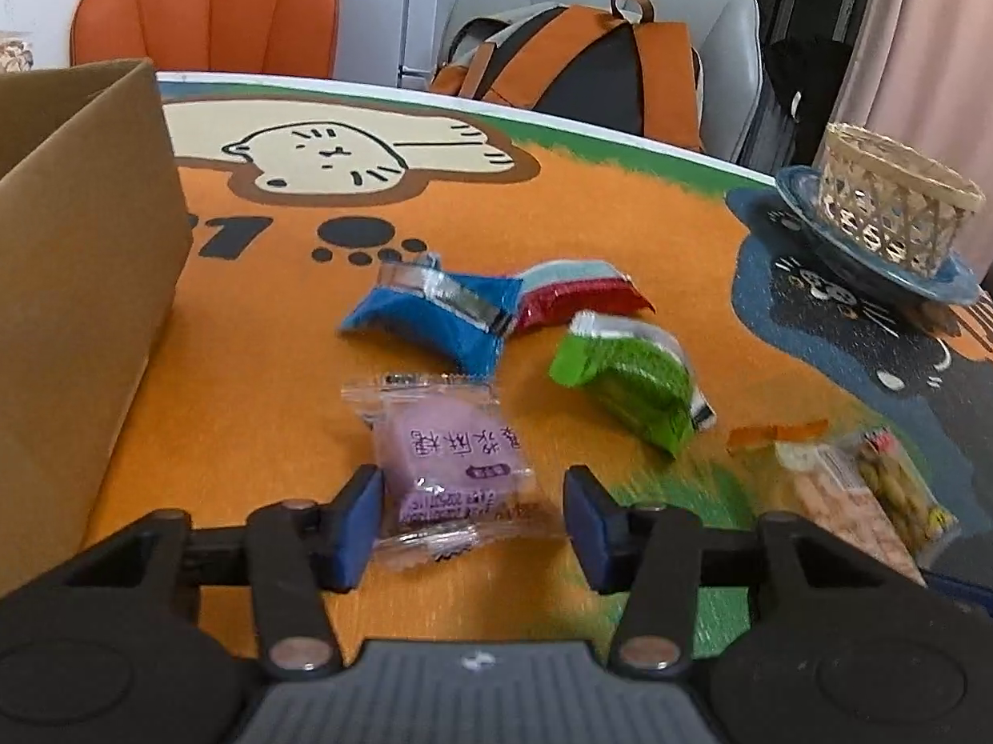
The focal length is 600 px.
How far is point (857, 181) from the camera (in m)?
0.288
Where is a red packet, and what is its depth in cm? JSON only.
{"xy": [582, 293], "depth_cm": 23.7}
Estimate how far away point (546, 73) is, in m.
0.684
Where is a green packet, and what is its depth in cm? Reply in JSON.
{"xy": [630, 377], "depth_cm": 18.6}
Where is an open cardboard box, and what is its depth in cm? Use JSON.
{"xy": [18, 317], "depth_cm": 10.0}
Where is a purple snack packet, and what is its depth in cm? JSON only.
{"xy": [454, 457], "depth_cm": 14.8}
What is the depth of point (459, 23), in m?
0.794
